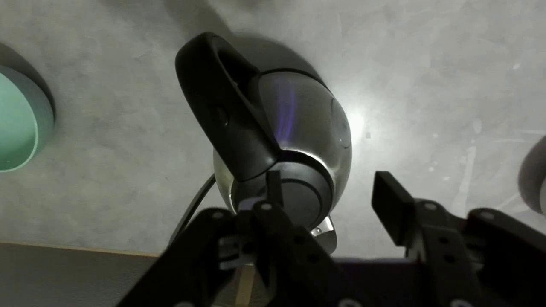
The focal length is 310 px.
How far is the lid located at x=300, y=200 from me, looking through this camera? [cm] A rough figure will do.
24 cm or so.
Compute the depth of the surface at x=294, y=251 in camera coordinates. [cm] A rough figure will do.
9 cm, roughly.
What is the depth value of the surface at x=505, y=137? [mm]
About 445 mm from the camera.
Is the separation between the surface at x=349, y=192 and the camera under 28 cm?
No.
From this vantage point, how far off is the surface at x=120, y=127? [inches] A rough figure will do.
It's about 19 in away.
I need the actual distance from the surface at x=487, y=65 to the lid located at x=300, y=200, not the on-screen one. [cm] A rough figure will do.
Looks like 35 cm.
